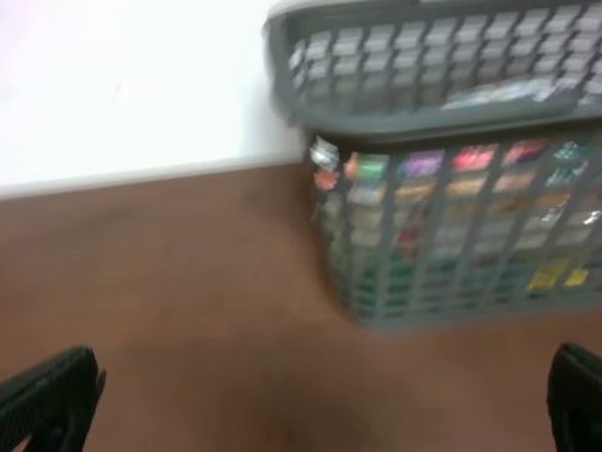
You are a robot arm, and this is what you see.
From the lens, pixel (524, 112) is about 241 millimetres away.
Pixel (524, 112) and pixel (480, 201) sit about 78 millimetres from each other.
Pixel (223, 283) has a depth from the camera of 520 millimetres.
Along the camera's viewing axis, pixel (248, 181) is 687 millimetres out.
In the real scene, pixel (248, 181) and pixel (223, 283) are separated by 224 millimetres, point to point.
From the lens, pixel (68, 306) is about 505 millimetres away.
